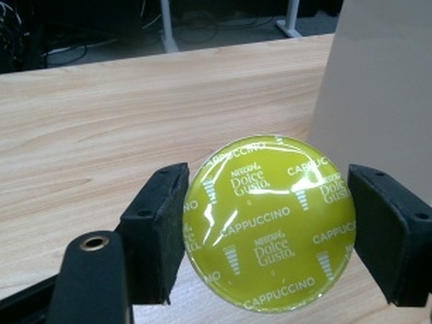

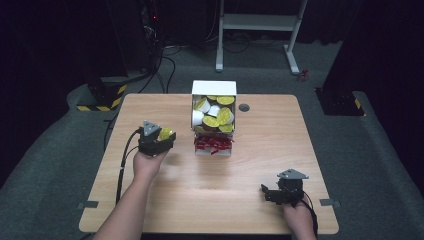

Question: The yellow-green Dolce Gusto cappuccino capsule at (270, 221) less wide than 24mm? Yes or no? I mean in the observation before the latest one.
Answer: No

